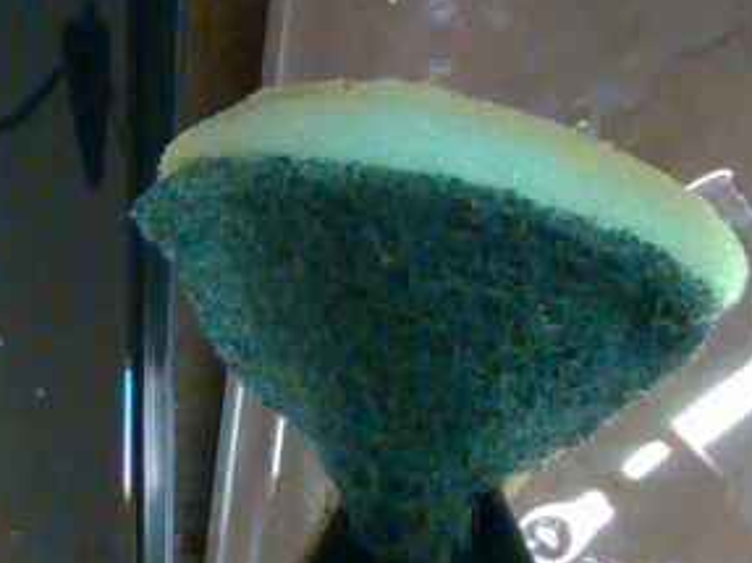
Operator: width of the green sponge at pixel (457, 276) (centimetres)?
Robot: 4.4 cm
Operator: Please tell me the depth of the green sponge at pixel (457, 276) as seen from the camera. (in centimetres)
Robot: 7.1 cm
